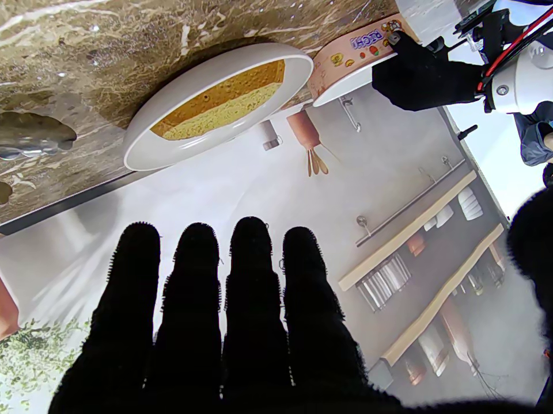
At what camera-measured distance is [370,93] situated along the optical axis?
1029mm

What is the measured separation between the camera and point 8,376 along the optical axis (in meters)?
0.464

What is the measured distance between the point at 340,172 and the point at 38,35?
0.794 m

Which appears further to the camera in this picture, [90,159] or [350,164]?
[350,164]

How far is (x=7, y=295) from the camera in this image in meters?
0.488

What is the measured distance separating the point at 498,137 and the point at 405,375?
104.6cm

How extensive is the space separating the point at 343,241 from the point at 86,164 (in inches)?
25.23

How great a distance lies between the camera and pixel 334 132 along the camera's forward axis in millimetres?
920

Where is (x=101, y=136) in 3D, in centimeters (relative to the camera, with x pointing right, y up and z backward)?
(-18.9, 7.6, -32.9)

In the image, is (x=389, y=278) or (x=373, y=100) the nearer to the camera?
(x=389, y=278)

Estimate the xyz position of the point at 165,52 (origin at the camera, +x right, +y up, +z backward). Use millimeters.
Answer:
(-91, 127, -253)

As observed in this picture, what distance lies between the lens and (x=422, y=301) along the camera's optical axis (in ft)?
3.039

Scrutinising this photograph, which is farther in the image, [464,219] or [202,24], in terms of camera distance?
[464,219]

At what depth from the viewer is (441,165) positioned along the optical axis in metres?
1.111

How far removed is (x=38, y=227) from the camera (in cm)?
53.0

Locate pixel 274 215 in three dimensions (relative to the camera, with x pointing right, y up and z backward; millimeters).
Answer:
(-6, -20, -768)

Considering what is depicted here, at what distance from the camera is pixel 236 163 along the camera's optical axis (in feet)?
2.468

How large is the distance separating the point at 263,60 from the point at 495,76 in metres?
0.273

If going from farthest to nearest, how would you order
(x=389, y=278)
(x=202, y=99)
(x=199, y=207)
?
(x=389, y=278), (x=199, y=207), (x=202, y=99)

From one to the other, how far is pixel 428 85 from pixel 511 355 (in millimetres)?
1071

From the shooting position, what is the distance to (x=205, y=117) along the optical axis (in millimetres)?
349

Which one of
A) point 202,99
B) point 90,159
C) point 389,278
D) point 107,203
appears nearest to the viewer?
point 202,99

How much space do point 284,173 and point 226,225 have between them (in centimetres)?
21.5
